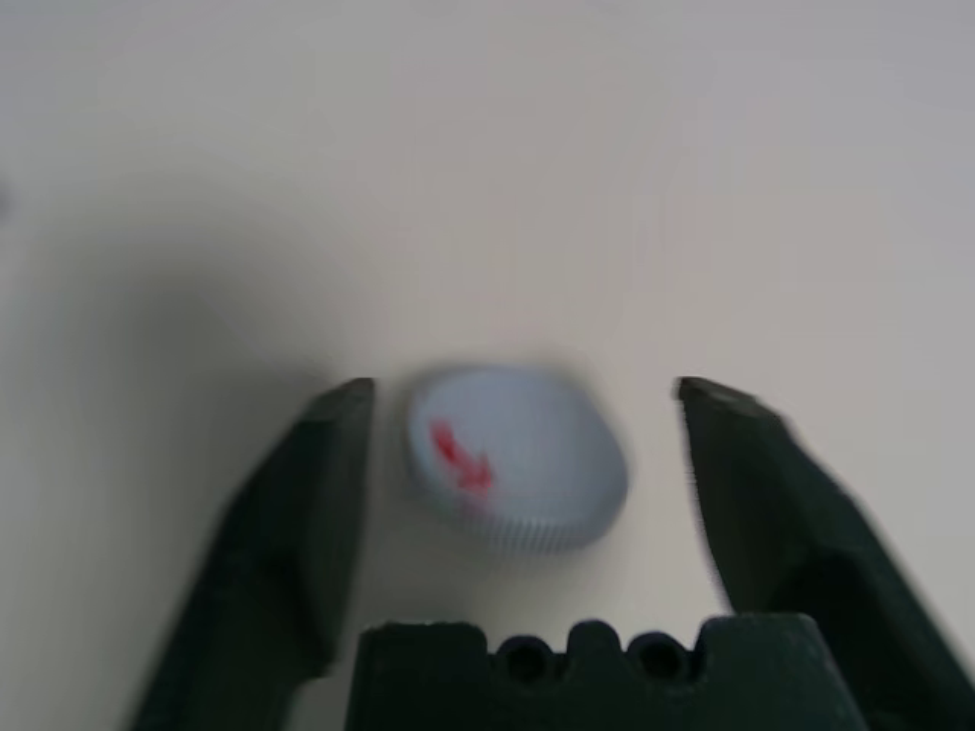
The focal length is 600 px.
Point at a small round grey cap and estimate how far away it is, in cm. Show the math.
Position in the image: (529, 425)
Endpoints: (410, 459), (623, 459)
Apparent span = 623 - 410 = 213 px
Physical span ~ 5.6 cm
Distance = focal length * physical span / apparent span = 600 * 5.6 / 213 = 15.8 cm
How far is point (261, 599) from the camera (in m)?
0.073
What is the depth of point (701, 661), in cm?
6.0
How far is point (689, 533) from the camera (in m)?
0.163
